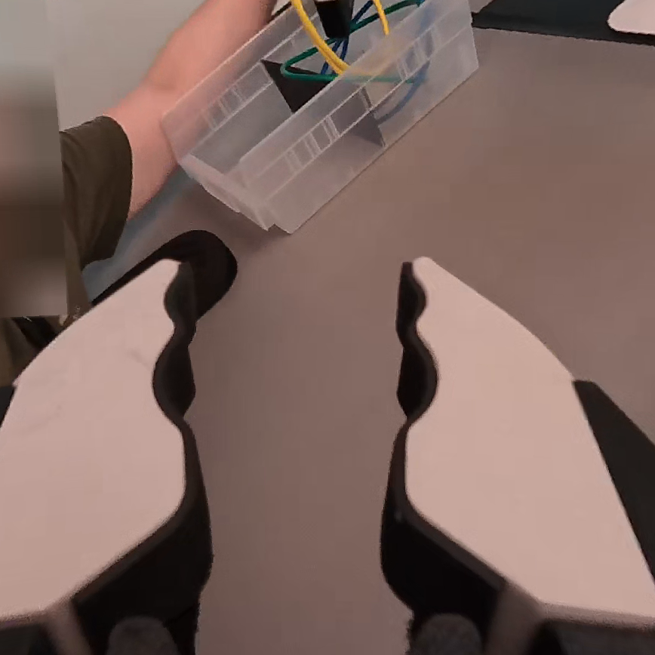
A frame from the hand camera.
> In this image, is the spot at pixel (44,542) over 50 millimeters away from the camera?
yep
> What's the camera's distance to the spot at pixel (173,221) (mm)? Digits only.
710
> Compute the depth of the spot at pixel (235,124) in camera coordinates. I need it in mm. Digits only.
695
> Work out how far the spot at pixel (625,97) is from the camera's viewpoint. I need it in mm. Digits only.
503
